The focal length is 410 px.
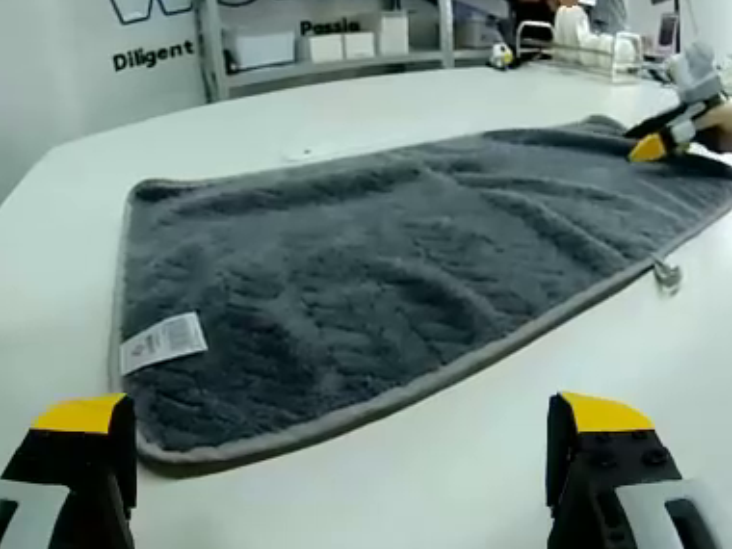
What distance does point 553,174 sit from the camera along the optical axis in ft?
1.274

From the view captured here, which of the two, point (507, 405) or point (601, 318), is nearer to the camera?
point (507, 405)

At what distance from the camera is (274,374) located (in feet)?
0.645

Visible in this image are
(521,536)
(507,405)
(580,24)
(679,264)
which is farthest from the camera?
(580,24)

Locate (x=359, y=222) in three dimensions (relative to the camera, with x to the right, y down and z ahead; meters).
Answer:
(-0.005, -0.041, 0.322)

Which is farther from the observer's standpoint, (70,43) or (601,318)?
(70,43)

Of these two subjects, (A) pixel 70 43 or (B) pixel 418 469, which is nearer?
(B) pixel 418 469

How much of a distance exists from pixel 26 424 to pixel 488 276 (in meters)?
0.298

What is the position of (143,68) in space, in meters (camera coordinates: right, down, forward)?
(-1.390, -1.258, 2.039)

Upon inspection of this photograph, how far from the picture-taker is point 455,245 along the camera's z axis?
288 millimetres

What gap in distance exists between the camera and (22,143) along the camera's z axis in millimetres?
1756

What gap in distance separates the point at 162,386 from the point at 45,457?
0.124 meters

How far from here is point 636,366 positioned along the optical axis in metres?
0.187

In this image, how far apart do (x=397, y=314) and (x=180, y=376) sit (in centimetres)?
12.4

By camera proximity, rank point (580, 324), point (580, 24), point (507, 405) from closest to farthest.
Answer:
point (507, 405)
point (580, 324)
point (580, 24)

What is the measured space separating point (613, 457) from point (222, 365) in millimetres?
182

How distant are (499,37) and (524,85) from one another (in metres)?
2.501

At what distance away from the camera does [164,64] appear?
6.902 ft

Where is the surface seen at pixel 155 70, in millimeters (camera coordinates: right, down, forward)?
(-1329, -1259, 2090)

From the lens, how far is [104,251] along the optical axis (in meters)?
0.320

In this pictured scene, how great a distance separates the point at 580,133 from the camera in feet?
1.551

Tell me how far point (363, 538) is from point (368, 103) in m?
0.770

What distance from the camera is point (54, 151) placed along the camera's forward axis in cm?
72.9
